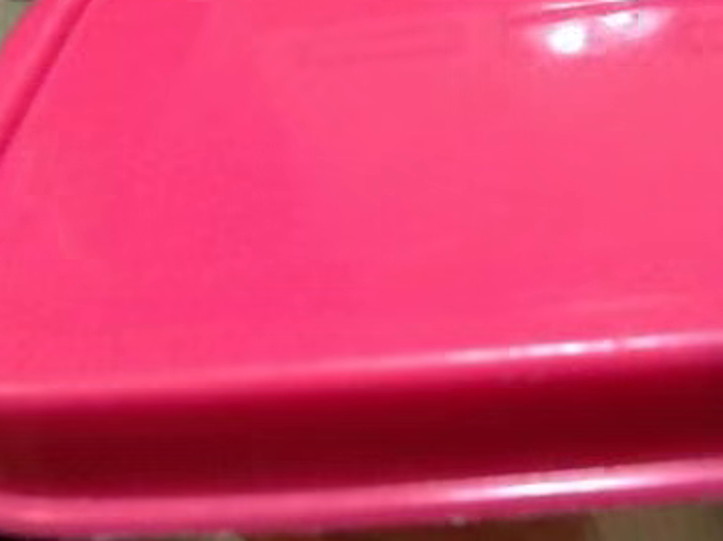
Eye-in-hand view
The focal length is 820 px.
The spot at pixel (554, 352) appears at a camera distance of 2 inches.
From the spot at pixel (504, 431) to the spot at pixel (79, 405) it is 1 inch.
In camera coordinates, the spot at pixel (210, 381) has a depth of 2 inches.
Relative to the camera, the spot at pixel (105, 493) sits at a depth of 2 inches.
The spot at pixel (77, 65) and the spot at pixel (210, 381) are 1 inch apart.
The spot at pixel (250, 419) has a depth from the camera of 2 inches.
